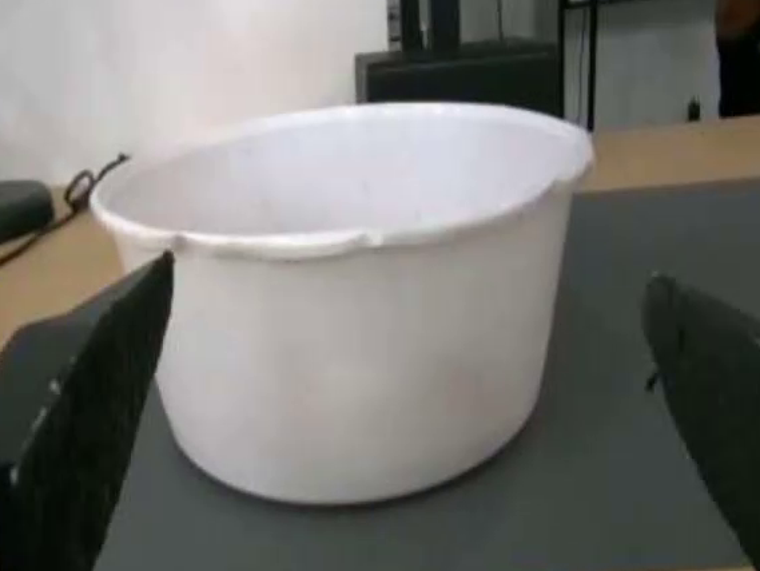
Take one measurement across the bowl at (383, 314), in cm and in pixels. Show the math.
Physical size ≈ 21.6 cm
Edges: (320, 110), (437, 486)
Apparent size = sqrt((437 - 320)^2 + (486 - 110)^2) = 394 px
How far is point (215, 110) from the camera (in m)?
0.81
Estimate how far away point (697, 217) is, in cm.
50.5
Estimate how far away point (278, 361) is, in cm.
23.4
